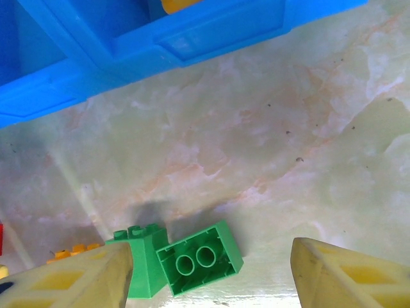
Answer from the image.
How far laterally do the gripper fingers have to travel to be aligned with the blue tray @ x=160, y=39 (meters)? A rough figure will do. It's 0.03 metres left.
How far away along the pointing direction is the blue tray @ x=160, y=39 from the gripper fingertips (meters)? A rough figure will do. 0.08 metres forward.
